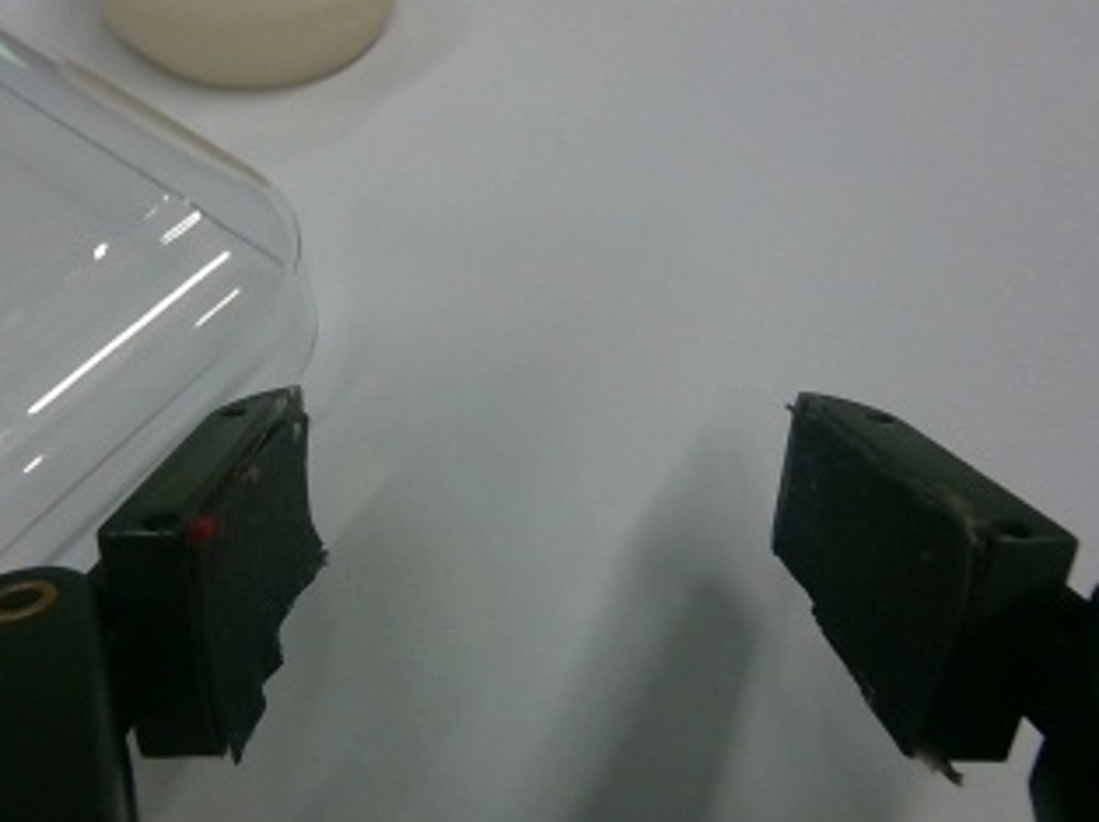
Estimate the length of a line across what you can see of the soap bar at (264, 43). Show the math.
Real span ~ 5.1 cm
Endpoints: (127, 43), (369, 43)
Span in pixels = 369 - 127 = 242 px
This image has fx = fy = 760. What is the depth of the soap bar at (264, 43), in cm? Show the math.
Distance from the camera = focal length * real span / span in pixels = 760 * 5.1 / 242 = 16.0 cm
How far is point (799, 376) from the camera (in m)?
0.14
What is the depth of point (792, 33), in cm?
19.5
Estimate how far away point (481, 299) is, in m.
0.14
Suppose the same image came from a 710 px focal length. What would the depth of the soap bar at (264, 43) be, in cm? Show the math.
Distance from the camera = focal length * real span / span in pixels = 710 * 5.1 / 242 = 15.0 cm
